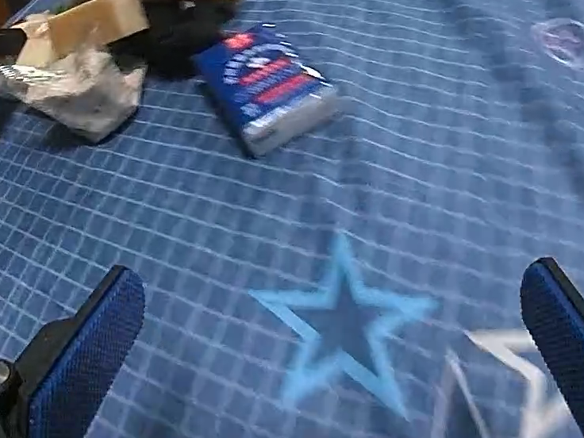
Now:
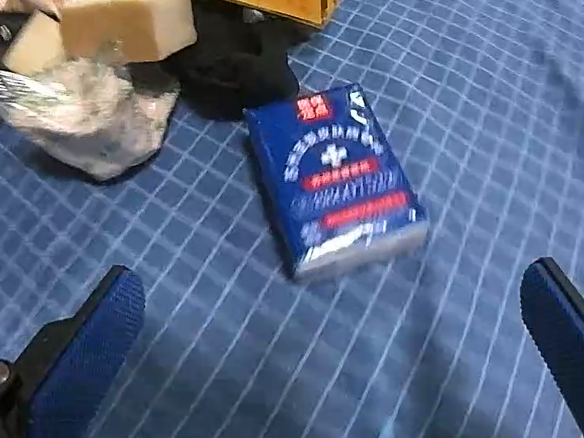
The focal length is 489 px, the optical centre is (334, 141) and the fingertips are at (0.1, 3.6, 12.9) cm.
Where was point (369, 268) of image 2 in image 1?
[303, 136]
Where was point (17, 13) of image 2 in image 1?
[14, 33]
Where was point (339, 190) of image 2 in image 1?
[266, 80]
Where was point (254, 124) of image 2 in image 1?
[201, 65]
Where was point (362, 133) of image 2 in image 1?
[276, 45]
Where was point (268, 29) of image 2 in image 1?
[201, 11]
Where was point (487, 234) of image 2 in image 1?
[391, 95]
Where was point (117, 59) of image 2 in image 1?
[95, 39]
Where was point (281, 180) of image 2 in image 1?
[223, 85]
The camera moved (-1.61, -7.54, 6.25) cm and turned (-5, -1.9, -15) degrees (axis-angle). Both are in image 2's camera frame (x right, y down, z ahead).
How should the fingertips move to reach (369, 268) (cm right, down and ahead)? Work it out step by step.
Match in image 1: (303, 136)
Lens distortion: small
With the camera's turn undone = (303, 136) rotated by (5, 1.9, 15) degrees = (327, 88)
Disparity in y = 88 - 268 = -180 px
Pixels from centre = 88 - 141 = -53 px
Depth = (focal length · move down - pixels from centre · move ahead) / disparity = (489 · (-7.54) - (-53) · 6.25) / (-180) = (-3687.06 - (-331.25)) / (-180) = -3355.81 / (-180) = 18.6 cm
Right of the camera ≈ 1.4 cm
Down from the camera ≈ 5.0 cm
From the fingertips = (right, down, depth) - fingertips = (1.4, 5.0, 18.6) - (0.1, 3.6, 12.9) = (1.3, 1.4, 5.7) cm
Between the fingers? no
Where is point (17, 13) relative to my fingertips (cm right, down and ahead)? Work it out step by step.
Match in image 1: (14, 33)
Lens distortion: too large to triangulate
Depth by eye ≈ 18.5 cm
Right of the camera ≈ -14.7 cm
Down from the camera ≈ -5.9 cm
From the fingertips = (right, down, depth) - fingertips = (-14.7, -5.9, 18.5) - (0.1, 3.6, 12.9) = (-14.8, -9.5, 5.6) cm
Between the fingers? no
